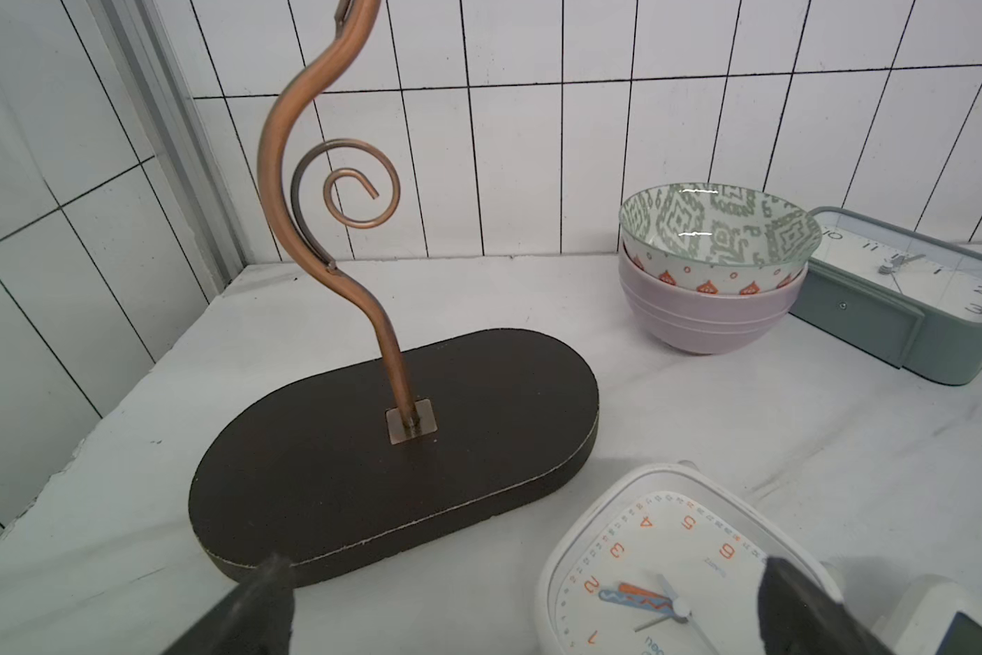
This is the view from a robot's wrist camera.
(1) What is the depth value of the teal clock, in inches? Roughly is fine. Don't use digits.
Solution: Eleven inches.
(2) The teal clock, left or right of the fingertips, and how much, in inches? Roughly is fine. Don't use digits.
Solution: Right by ten inches.
